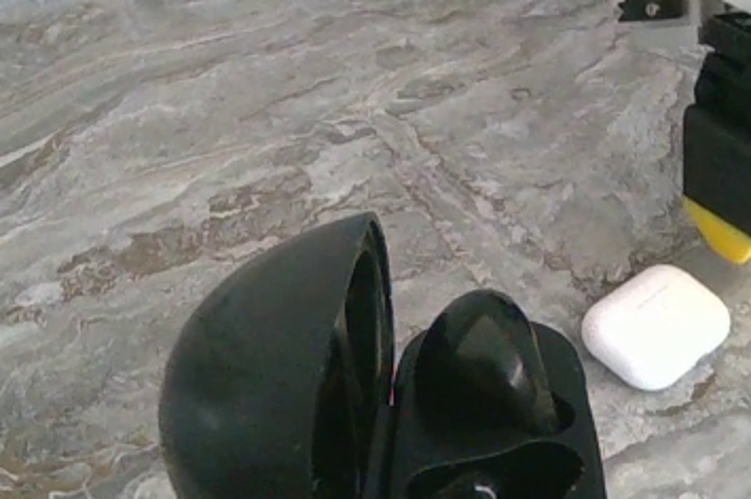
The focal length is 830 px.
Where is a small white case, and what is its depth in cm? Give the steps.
Position in the image: (661, 320)
Endpoints: (618, 288), (694, 365)
Apparent size = sqrt((694 - 618)**2 + (365 - 288)**2) = 108 px
Actual size ~ 4.3 cm
Depth = focal length * actual size / apparent size = 830 * 4.3 / 108 = 33.0 cm
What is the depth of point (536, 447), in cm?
7.7
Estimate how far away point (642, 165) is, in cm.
43.4
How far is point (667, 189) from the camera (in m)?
0.423
